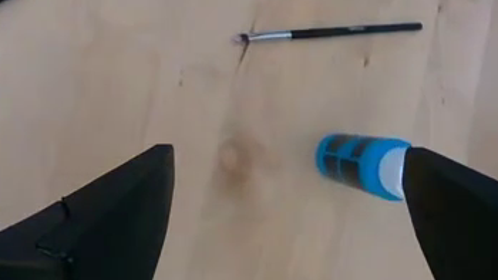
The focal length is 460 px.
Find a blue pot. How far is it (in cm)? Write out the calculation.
Position in the image: (363, 164)
Endpoints: (358, 185), (365, 135)
Apparent span = √((365 − 358)² + (185 − 135)²) = 50 px
True span ≈ 2.9 cm
Depth = focal length × true span / apparent span = 460 × 2.9 / 50 = 26.7 cm
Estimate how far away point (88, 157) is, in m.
0.286
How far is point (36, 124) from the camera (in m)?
0.279
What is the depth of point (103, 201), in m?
0.074
